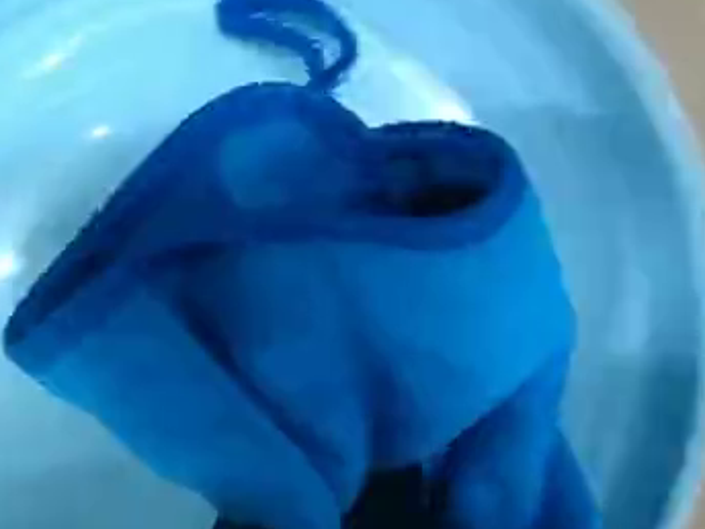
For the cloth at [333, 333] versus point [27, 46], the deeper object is point [27, 46].
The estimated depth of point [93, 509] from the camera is 17.8 centimeters.
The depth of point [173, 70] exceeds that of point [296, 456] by 3.9 centimeters.
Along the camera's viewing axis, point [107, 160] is 16.6 centimeters out.
